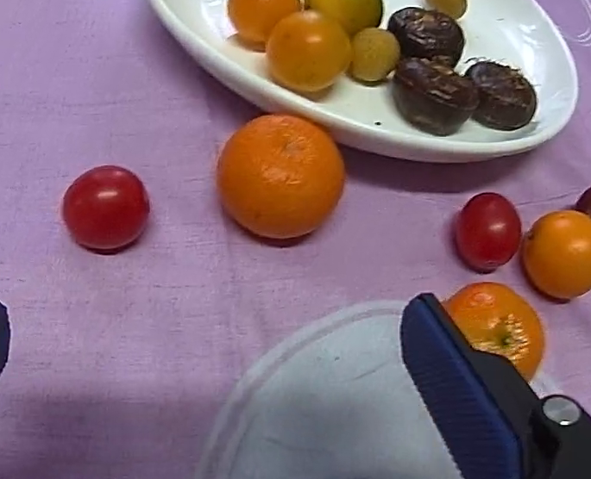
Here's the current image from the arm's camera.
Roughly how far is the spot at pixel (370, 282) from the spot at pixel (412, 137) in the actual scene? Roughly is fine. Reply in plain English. Taking depth into account, the spot at pixel (370, 282) and the spot at pixel (412, 137) are 6cm apart.
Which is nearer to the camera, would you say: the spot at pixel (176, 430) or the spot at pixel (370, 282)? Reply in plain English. Measured from the camera, the closer of the spot at pixel (176, 430) and the spot at pixel (370, 282) is the spot at pixel (176, 430).
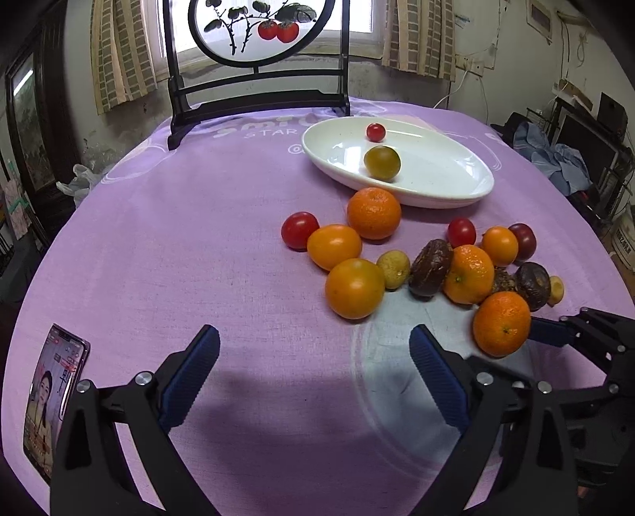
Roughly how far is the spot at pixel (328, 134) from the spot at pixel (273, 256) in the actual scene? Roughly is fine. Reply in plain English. Taking depth into account, the spot at pixel (328, 134) and the spot at pixel (273, 256) are 23cm apart.
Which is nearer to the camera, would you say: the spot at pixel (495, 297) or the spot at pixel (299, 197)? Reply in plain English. Measured from the camera, the closer of the spot at pixel (495, 297) and the spot at pixel (299, 197) is the spot at pixel (495, 297).
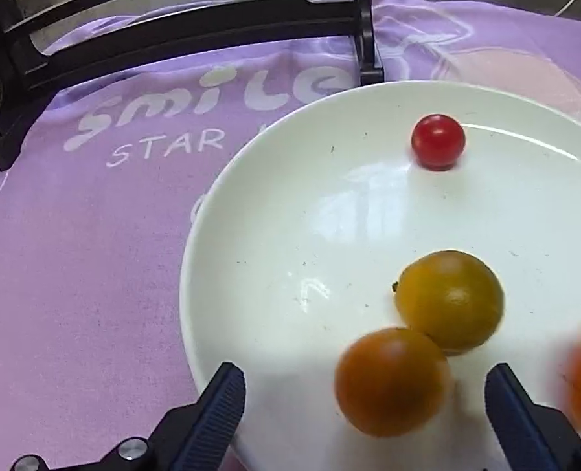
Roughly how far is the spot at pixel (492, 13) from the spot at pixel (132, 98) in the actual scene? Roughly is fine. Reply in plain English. Taking depth into account, the spot at pixel (492, 13) and the spot at pixel (132, 98) are 37cm apart.
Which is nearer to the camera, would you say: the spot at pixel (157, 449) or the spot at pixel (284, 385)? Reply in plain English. Measured from the camera, the closer of the spot at pixel (157, 449) and the spot at pixel (284, 385) is the spot at pixel (157, 449).
